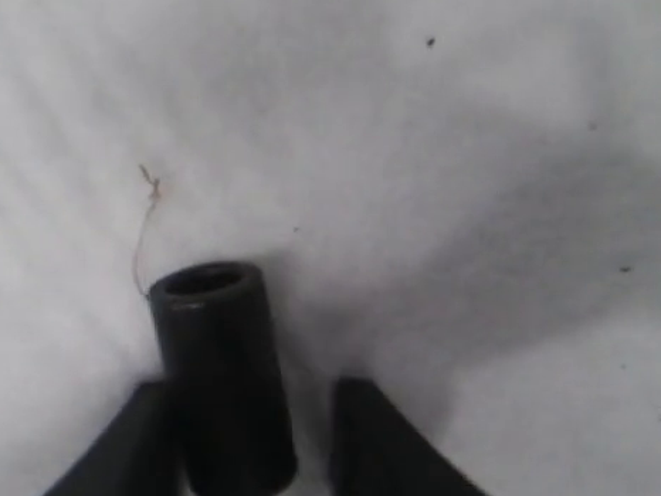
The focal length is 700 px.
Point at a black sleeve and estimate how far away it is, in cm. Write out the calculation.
Position in the image: (223, 380)
Edges: (173, 395), (281, 372)
Size in pixels = sqrt((281 - 173)^2 + (395 - 372)^2) = 110 px
Actual size ≈ 1.6 cm
Depth = focal length * actual size / size in pixels = 700 * 1.6 / 110 = 10.2 cm
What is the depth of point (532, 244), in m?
0.111
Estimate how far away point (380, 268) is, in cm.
11.1
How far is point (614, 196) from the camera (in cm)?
10.9
